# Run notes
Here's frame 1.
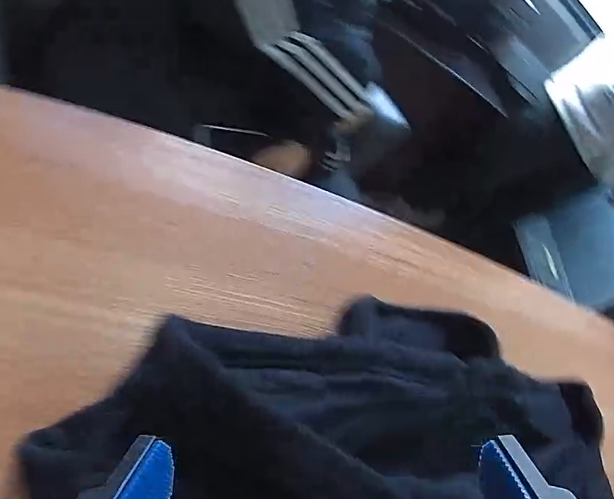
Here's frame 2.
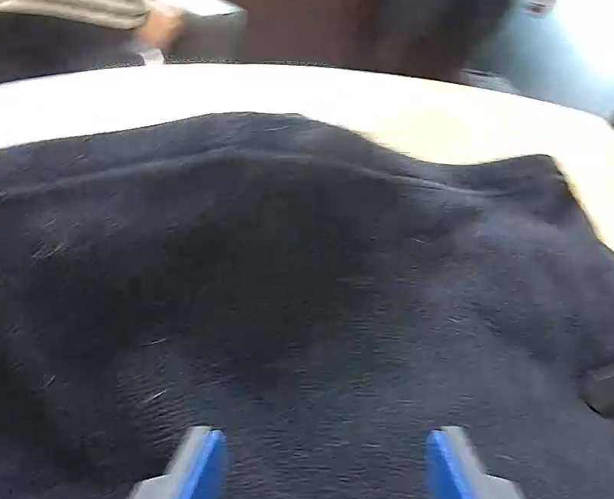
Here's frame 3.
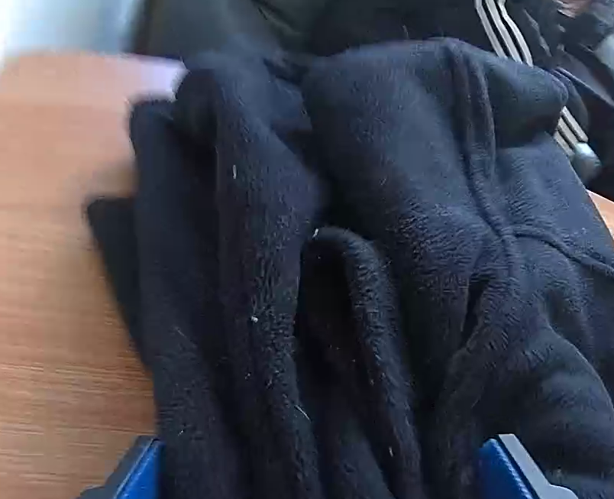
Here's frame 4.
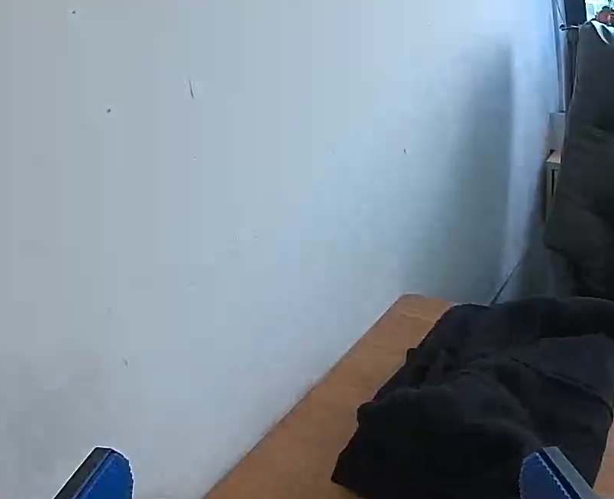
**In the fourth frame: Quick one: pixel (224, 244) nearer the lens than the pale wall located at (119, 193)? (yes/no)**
no

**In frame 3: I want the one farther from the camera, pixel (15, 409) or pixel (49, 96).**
It would be pixel (49, 96).

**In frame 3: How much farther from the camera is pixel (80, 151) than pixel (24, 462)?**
About 107 millimeters further away.

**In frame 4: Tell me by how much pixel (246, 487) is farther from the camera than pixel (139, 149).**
Around 76 millimeters deeper.

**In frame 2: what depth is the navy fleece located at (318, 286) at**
187 millimeters from the camera.

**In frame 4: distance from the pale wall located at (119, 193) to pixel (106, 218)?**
It comes to 28 millimeters.

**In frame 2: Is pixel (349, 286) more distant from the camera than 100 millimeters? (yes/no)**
yes

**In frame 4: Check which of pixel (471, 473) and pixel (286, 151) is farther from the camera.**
Pixel (286, 151) lies farther out.

